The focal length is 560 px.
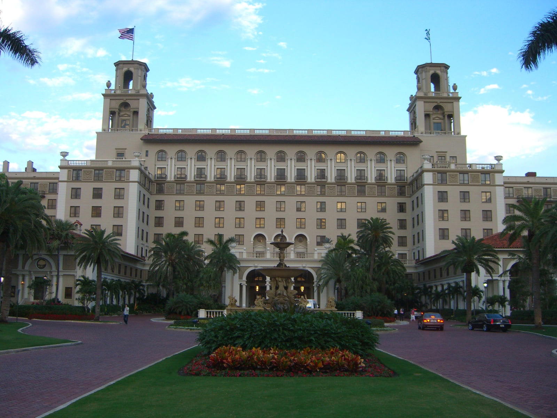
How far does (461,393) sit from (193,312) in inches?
1601

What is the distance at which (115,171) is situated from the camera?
257ft

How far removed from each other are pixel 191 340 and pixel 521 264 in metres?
37.0

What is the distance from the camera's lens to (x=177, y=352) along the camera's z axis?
23.1 metres

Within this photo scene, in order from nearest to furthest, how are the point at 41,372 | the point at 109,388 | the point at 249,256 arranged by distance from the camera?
the point at 109,388, the point at 41,372, the point at 249,256

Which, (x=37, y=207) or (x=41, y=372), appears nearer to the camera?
(x=41, y=372)

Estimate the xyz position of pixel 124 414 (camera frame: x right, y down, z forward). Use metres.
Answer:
(-2.92, 3.91, 10.67)

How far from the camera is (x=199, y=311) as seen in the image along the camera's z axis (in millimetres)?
45938

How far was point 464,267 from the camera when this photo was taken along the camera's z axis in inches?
2029

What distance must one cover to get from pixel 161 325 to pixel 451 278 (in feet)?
123

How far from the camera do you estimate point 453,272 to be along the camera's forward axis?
2680 inches

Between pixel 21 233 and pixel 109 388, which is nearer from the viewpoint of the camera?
pixel 109 388

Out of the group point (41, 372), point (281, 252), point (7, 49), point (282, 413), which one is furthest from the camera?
point (281, 252)

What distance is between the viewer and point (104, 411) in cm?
1094

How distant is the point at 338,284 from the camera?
65312 mm

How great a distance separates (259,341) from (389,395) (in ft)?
19.9

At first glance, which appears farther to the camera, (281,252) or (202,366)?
(281,252)

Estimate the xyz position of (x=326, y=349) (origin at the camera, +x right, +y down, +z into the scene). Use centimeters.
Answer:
(151, 439, 1756)

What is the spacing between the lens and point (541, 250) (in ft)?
137

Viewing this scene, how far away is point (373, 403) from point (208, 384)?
447 cm

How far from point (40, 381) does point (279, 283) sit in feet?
52.7

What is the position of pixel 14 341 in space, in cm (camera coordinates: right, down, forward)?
(-1192, 600, 2536)

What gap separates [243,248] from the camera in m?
75.6
